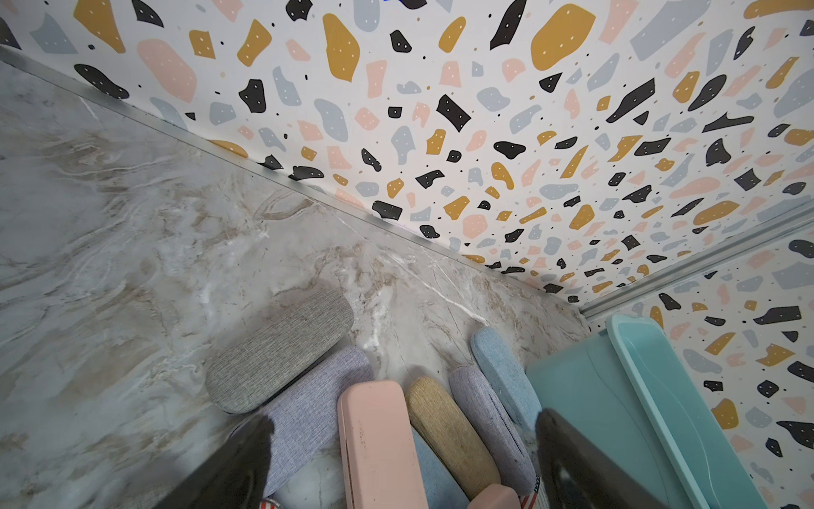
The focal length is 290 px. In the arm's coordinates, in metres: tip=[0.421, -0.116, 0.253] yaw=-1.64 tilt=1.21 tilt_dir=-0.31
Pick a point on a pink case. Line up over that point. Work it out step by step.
Pink case: at (380, 460)
Spot straight below the gripper: (257, 476)
Offset right in the picture ≈ 0.092 m
Offset up in the picture ≈ 0.010 m
Picture right, in the arm's axes = (cos(yaw), sin(yaw)) = (cos(-1.64), sin(-1.64)) = (-0.069, -0.998)
Picture up, in the arm's axes = (-sin(yaw), cos(yaw)) = (0.998, -0.069)
Move = offset right * picture right + offset up * picture up = 0.092 * (-0.069, -0.998) + 0.010 * (0.998, -0.069) = (0.004, -0.093) m
Target = tip + move = (0.421, -0.116) + (0.004, -0.093) = (0.425, -0.209) m
Distance to move = sqrt(0.004^2 + (-0.093)^2) = 0.093 m
Lined up already (within 0.02 m)? 0.093 >= 0.02, so no
